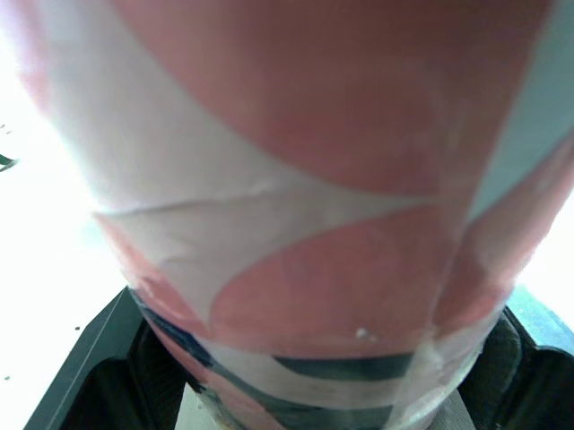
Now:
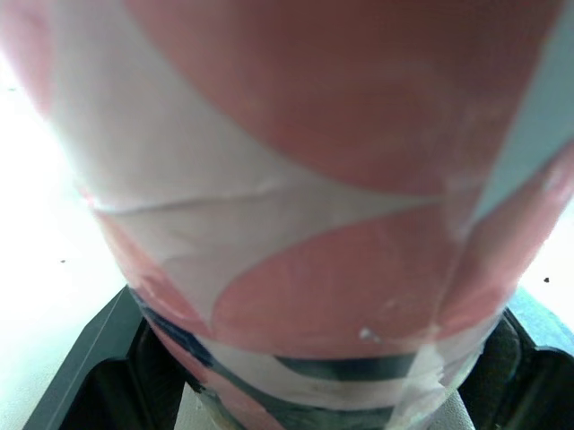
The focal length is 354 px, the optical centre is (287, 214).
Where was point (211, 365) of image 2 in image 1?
on the gripper
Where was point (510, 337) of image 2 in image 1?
on the gripper
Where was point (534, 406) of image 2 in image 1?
on the gripper
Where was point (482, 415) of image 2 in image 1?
on the gripper
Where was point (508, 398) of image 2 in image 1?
on the gripper
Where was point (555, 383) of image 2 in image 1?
on the gripper
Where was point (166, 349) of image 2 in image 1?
on the gripper
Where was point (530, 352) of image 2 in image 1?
on the gripper
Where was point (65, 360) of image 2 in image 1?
on the gripper
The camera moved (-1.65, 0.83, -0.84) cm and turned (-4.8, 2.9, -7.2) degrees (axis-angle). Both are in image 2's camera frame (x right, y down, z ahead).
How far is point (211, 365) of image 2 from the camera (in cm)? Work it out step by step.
In image 1: it moves with the camera, so can't triangulate
Depth ≈ 5.8 cm
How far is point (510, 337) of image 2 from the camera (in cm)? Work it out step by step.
In image 1: it moves with the camera, so can't triangulate
Depth ≈ 6.2 cm
